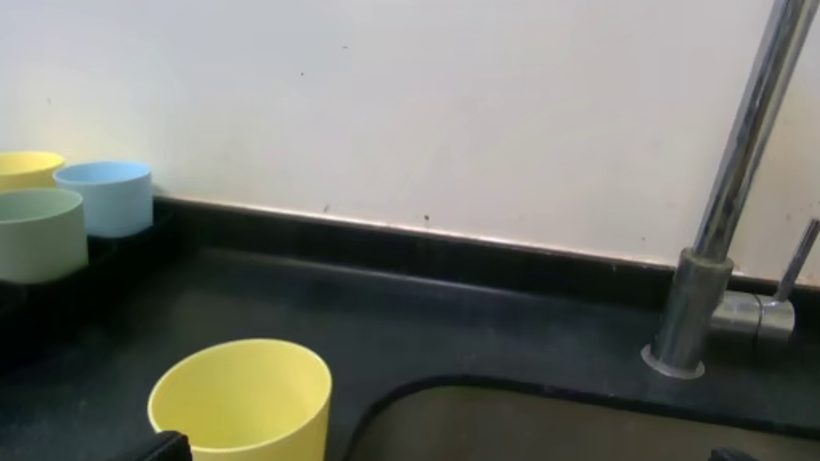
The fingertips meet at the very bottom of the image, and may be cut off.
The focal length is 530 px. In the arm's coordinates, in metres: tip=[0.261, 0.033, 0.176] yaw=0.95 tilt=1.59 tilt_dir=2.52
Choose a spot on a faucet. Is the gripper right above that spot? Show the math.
Faucet: at (737, 186)
Spot straight below the gripper: below the image
Gap right in the image ≈ 0.186 m
Gap up in the image ≈ 0.267 m
Image right, in the arm's axes = (cos(yaw), sin(yaw)) = (cos(0.95), sin(0.95)) = (0.582, 0.813)
Image up, in the arm's axes = (-sin(yaw), cos(yaw)) = (-0.813, 0.582)
Move = gap right × image right + gap up × image up = 0.186 × (0.582, 0.813) + 0.267 × (-0.813, 0.582) = (-0.109, 0.307) m
New position = tip + move = (0.261, 0.033) + (-0.109, 0.307) = (0.152, 0.340) m
Distance to move = √((-0.109)² + 0.307²) = 0.326 m
Lined up (within 0.02 m)? 0.326 ≥ 0.02, so no
